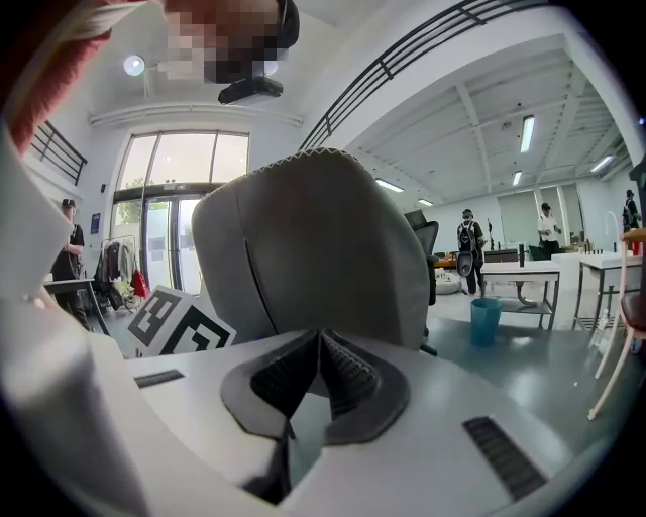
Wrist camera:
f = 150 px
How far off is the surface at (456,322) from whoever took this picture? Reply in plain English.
I'd say 1.11 m.

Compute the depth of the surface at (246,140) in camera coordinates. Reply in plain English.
3.61 m from the camera.

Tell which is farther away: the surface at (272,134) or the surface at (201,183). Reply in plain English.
Looks like the surface at (272,134).

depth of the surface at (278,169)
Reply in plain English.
Its depth is about 0.15 m.

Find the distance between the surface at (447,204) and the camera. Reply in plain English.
About 5.21 m from the camera.

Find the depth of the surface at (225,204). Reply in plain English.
0.18 m from the camera.

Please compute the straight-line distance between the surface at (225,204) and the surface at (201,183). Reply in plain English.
Looks like 4.41 m.

